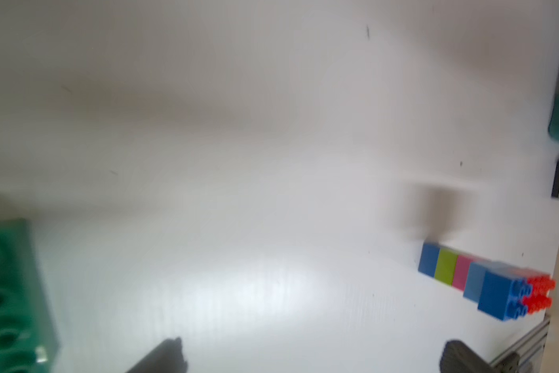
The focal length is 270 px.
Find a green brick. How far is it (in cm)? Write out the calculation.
Pixel: (447, 256)
Endpoints: (442, 282), (449, 250)
Size in the image = √((449 − 442)² + (282 − 250)²) = 33 px
Actual size ≈ 3.2 cm
Depth = focal length × actual size ÷ size in the image = 270 × 3.2 ÷ 33 = 26.2 cm
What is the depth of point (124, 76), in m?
0.128
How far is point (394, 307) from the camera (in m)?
0.281
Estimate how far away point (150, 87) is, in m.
0.135
